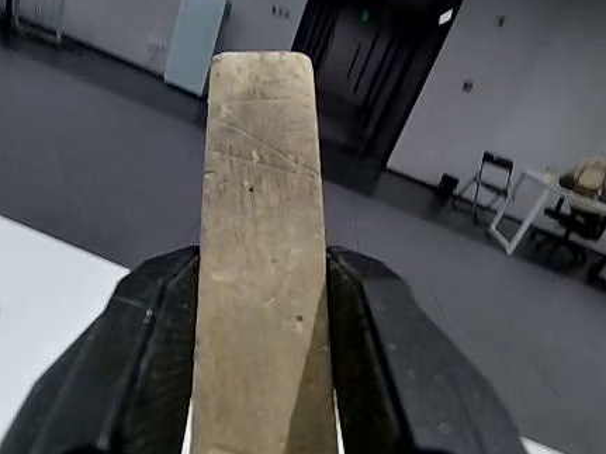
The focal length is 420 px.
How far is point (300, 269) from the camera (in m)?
0.092
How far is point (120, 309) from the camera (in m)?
0.070
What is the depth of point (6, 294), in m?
0.367
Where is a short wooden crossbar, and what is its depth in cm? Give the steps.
Location: (259, 293)
Opposite edges: (197, 297), (326, 297)
Size in the image = 326 - 197 = 129 px
Real size ~ 2.7 cm
Distance = focal length * real size / size in the image = 420 * 2.7 / 129 = 8.8 cm
